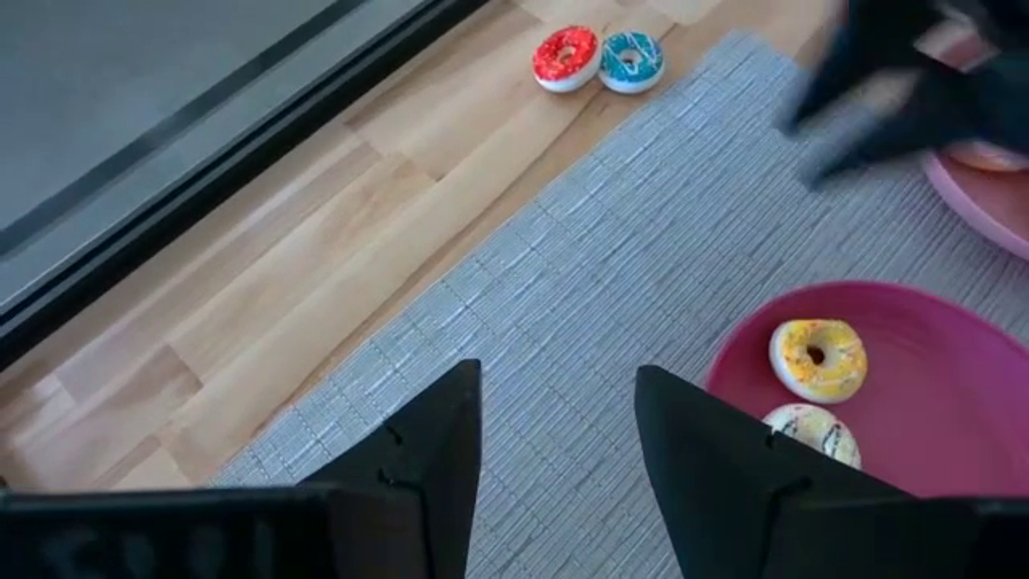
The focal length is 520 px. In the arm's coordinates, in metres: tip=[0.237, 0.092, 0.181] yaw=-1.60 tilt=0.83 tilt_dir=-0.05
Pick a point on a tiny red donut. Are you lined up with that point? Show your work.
Tiny red donut: at (565, 58)
Going straight down, the gripper lands at: (531, 493)
Error right in the picture ≈ 0.025 m
Error up in the picture ≈ 0.280 m
Picture right, in the arm's axes = (cos(yaw), sin(yaw)) = (cos(-1.60), sin(-1.60)) = (-0.029, -1.000)
Picture up, in the arm's axes = (-sin(yaw), cos(yaw)) = (1.000, -0.029)
Move = error right × picture right + error up × picture up = 0.025 × (-0.029, -1.000) + 0.280 × (1.000, -0.029) = (0.279, -0.033) m
New position = tip + move = (0.237, 0.092) + (0.279, -0.033) = (0.516, 0.059) m
Distance to move = √(0.279² + (-0.033)²) = 0.281 m
Lined up (within 0.02 m)? 0.281 ≥ 0.02, so no
